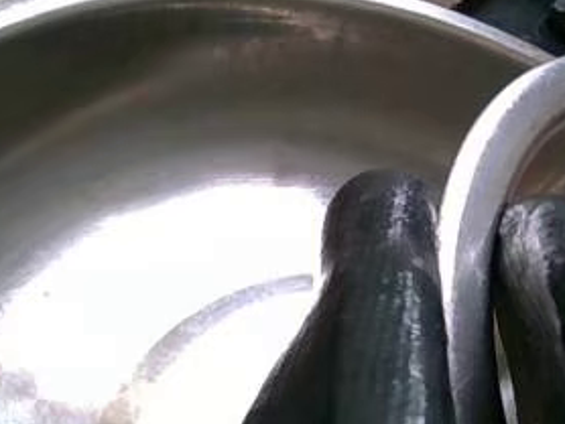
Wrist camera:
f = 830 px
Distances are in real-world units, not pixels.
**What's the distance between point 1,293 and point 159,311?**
Around 1.0 inches

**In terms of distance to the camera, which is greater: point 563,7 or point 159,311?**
Point 563,7

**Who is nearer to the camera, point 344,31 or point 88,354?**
Point 88,354

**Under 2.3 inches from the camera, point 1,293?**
No

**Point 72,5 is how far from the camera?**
Around 4.8 inches

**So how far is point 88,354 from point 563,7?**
Around 6.9 inches

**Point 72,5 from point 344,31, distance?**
Around 2.1 inches

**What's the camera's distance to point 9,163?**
Around 5.0 inches

